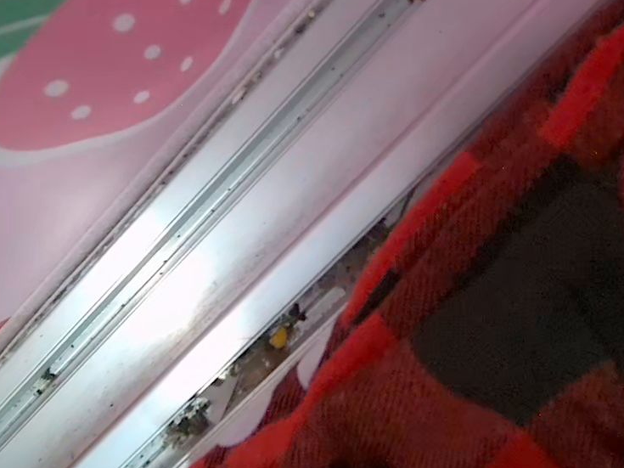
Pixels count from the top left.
Is point [219, 399] located more distant from the camera compared to point [437, 9]? (Y/N)

Y.

Is point [107, 211] located more distant from the camera compared to point [372, 131]? (Y/N)

Y.

Estimate depth: point [333, 187]. Roughly is fine.

~14 centimeters.

Can you tell how far point [355, 216] is from the camera? Roughly is fine.

~14 centimeters.

Estimate how far from the lens point [315, 284] is. Roughly is fine.

~15 centimeters.

how far apart point [315, 284] and point [372, 131]
Roughly is fine.

~4 centimeters.

